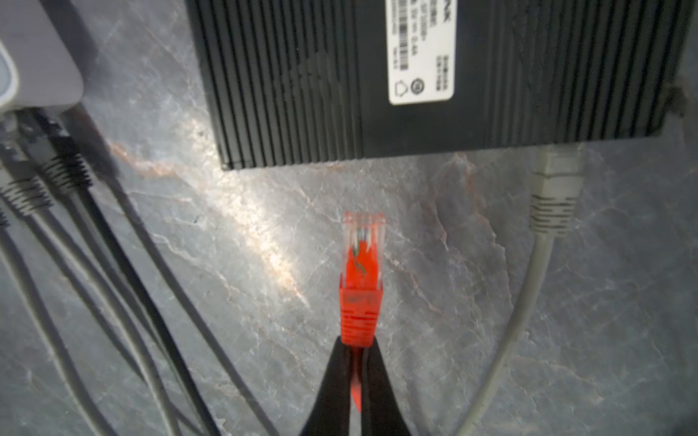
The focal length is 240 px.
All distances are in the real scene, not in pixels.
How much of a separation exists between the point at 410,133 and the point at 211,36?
6.8cm

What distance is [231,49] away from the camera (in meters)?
0.076

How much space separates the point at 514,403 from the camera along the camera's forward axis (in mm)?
142

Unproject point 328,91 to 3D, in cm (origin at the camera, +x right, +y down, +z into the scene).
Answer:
(-0.8, -3.5, 7.8)

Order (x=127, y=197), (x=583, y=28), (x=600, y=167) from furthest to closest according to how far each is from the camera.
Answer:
(x=127, y=197) → (x=600, y=167) → (x=583, y=28)

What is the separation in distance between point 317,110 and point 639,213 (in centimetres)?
14.2

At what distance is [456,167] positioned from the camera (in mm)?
107

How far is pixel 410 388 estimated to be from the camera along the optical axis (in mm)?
145

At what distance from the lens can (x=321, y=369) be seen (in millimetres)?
147

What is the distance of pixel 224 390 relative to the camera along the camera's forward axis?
0.158 meters

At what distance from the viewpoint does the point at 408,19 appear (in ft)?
0.233

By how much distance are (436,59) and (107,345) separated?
0.234 meters

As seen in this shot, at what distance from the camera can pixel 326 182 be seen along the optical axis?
114mm

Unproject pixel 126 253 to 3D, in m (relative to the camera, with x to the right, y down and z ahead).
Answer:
(-0.124, 0.022, 0.134)

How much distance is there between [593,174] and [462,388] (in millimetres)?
123

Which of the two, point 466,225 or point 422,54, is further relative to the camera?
point 466,225

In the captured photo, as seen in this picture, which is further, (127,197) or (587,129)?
(127,197)

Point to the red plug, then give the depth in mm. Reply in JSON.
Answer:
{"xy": [360, 279], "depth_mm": 74}

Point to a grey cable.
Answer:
[553,189]
